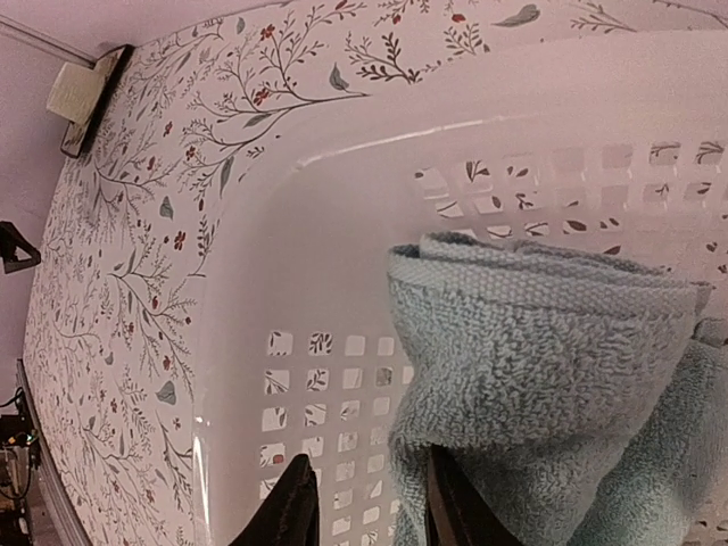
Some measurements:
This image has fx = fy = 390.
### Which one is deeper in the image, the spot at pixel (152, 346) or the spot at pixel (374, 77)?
The spot at pixel (152, 346), I'd say.

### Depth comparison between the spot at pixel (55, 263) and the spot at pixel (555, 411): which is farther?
The spot at pixel (55, 263) is deeper.

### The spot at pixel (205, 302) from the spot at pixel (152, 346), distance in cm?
It comes to 8.6 cm.

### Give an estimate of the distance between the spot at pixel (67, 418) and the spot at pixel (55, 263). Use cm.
Somewhere around 27.3 cm.

